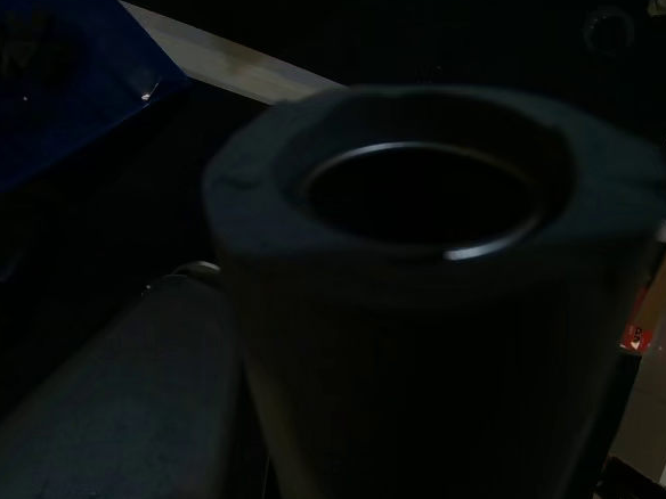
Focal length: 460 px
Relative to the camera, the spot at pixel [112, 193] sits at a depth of 45.9 centimeters.
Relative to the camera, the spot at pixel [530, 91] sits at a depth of 50.0 centimeters.
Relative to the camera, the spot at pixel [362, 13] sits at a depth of 46.6 centimeters.
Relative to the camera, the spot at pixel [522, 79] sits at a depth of 49.7 centimeters.
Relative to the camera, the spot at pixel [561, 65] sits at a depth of 50.2 centimeters.
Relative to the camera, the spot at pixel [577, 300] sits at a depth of 6.9 centimeters.
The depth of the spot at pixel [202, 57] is 45.3 centimeters.
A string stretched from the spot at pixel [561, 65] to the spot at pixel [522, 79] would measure 4.8 centimeters.
